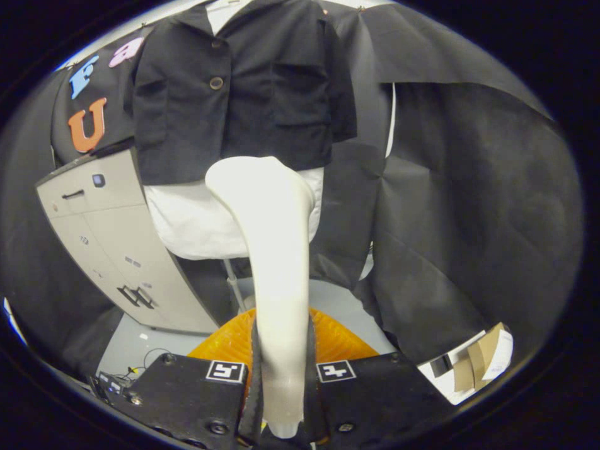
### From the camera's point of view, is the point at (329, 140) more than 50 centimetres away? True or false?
False.

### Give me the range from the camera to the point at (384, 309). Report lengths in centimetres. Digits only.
98.7

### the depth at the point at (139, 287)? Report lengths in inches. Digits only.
19.4

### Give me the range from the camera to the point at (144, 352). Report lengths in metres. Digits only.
0.644

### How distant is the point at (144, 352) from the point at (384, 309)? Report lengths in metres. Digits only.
1.442

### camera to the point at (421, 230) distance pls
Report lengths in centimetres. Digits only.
72.8

